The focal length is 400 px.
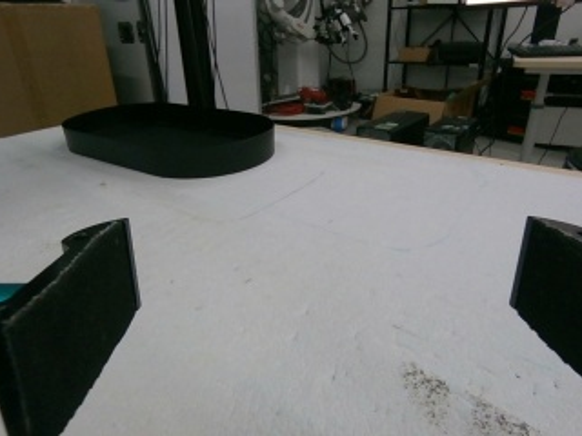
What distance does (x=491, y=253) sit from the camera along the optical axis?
24.4 cm

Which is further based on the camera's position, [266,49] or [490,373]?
[266,49]

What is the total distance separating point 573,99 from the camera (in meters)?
2.105

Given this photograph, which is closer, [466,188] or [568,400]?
[568,400]

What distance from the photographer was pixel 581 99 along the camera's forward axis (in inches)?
81.92

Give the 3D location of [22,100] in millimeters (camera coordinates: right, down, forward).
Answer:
(-980, -429, 1409)

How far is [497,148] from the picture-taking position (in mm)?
2451

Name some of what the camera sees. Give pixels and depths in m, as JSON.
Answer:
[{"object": "black oval tray", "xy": [170, 138], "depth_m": 0.504}]

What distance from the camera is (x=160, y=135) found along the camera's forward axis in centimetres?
52.5

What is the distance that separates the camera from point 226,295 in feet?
0.706

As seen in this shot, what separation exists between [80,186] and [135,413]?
0.281 metres

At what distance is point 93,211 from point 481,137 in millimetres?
2698

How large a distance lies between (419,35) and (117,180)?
3.171 meters

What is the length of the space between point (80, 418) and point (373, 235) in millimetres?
194

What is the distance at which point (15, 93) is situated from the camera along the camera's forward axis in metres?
1.388

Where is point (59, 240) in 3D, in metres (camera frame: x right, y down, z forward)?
(-0.166, 0.016, 0.277)

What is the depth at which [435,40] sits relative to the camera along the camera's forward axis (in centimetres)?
296.8

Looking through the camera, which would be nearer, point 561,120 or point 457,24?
point 561,120
